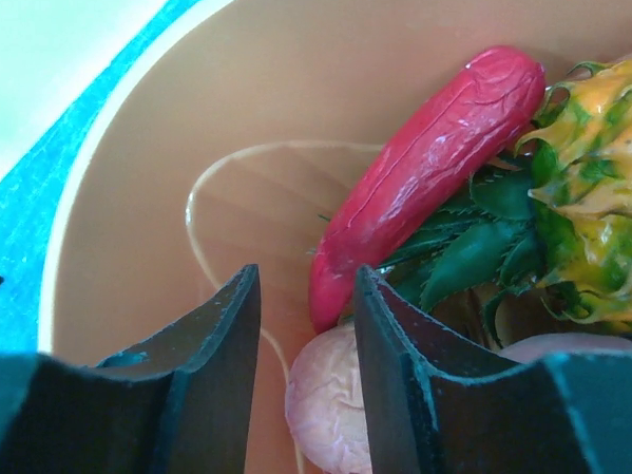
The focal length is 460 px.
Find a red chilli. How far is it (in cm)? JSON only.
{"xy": [473, 117], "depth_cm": 14.2}
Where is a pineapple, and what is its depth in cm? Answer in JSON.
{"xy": [619, 221], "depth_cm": 11.5}
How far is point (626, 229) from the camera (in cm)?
11.4
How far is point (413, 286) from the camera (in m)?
0.176
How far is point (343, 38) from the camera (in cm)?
13.5
